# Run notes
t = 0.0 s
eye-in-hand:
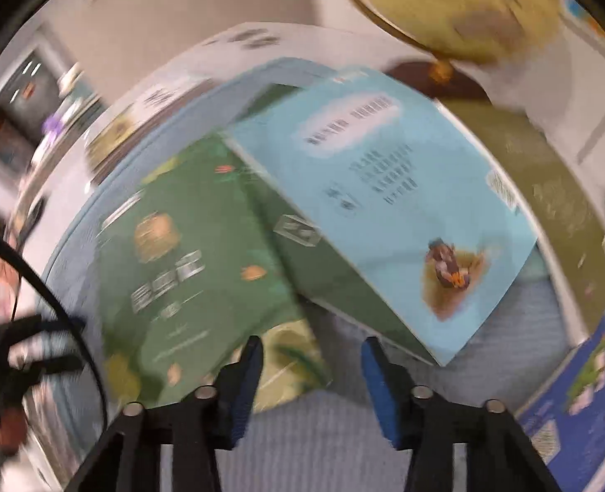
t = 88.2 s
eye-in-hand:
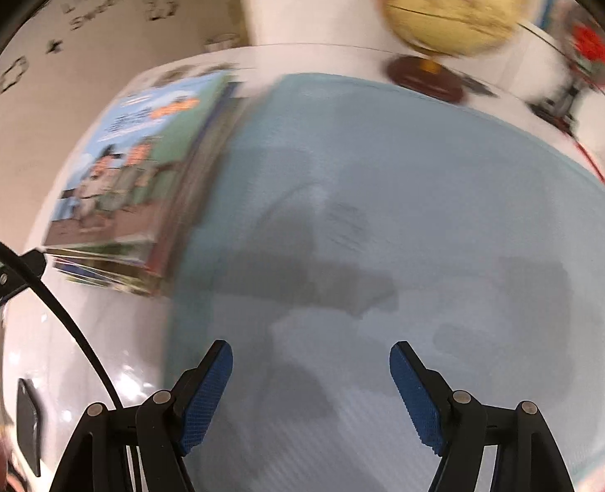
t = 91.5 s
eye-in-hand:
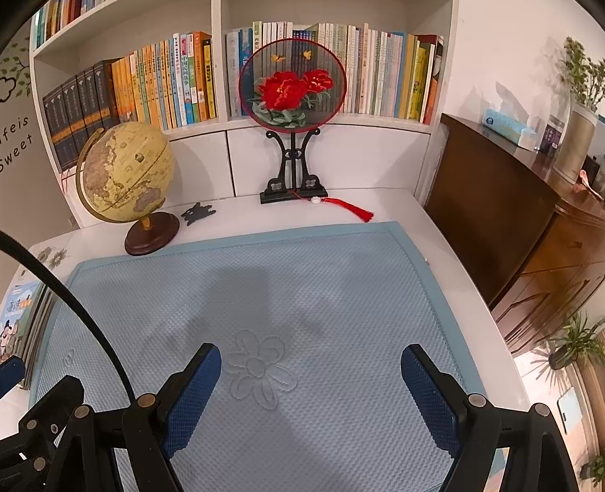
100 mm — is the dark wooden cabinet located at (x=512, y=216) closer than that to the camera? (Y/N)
N
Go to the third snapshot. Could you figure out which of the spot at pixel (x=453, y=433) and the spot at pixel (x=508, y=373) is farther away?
the spot at pixel (x=508, y=373)
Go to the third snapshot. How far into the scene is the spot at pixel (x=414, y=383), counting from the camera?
approx. 88 mm
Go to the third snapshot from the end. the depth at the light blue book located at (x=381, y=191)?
approx. 142 mm
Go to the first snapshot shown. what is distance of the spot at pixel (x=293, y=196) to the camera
approx. 152 mm
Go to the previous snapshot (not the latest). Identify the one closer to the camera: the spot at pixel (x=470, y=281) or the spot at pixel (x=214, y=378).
the spot at pixel (x=214, y=378)
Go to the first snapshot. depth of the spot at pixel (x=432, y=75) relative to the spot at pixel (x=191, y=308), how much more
approx. 60 mm
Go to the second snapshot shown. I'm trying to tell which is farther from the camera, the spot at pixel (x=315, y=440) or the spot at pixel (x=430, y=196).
the spot at pixel (x=430, y=196)
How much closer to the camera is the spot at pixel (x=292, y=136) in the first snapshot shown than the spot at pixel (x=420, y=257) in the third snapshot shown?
264 mm
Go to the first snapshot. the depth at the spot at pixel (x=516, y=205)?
approx. 125 mm
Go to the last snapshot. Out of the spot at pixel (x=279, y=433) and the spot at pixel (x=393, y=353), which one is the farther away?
the spot at pixel (x=393, y=353)
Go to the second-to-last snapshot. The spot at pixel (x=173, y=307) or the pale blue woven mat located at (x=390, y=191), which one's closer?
the spot at pixel (x=173, y=307)
